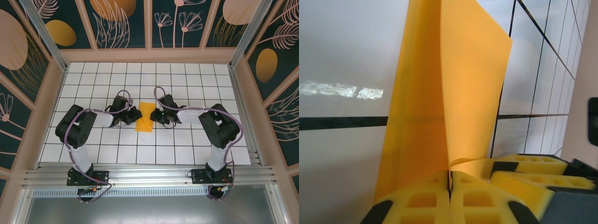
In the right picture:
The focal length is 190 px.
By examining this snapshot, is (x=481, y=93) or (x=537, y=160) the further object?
(x=537, y=160)

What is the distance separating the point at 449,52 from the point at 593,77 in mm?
639

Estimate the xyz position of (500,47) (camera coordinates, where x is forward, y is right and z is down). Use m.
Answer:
(0.140, 0.040, -0.050)

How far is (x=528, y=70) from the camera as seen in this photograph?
0.20 metres

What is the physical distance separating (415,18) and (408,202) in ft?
0.24

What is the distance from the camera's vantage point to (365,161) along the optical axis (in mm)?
72

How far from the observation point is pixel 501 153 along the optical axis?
0.586 feet

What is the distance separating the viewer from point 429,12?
0.272 feet

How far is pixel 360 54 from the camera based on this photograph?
0.06m

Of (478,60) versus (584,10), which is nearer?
(478,60)

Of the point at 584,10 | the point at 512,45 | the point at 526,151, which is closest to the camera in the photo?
the point at 512,45

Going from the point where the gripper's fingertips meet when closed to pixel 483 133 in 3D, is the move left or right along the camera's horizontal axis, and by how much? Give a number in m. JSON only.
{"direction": "right", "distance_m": 0.025}

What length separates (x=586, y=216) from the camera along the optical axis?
10.5cm

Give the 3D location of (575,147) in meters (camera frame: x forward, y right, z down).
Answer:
(0.588, 0.412, 0.110)

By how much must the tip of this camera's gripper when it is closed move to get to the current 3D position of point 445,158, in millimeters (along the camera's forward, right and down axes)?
(15, -3, -7)

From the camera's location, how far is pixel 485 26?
11.9 cm

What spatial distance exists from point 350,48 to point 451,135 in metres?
0.07

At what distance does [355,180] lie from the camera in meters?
0.07

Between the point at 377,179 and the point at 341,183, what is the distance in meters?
0.01

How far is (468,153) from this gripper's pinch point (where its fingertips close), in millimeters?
39

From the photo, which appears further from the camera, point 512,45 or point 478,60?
point 512,45

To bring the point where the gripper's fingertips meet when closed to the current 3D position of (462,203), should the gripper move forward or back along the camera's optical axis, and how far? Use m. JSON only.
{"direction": "back", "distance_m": 0.032}

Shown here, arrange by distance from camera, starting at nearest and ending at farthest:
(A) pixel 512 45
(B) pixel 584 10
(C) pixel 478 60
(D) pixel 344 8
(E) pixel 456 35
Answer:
(D) pixel 344 8, (E) pixel 456 35, (C) pixel 478 60, (A) pixel 512 45, (B) pixel 584 10

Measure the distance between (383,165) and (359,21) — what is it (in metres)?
0.06

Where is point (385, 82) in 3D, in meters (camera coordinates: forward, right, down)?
(0.073, -0.025, -0.012)

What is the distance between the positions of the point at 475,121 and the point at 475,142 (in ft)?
0.05

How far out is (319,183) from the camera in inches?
2.37
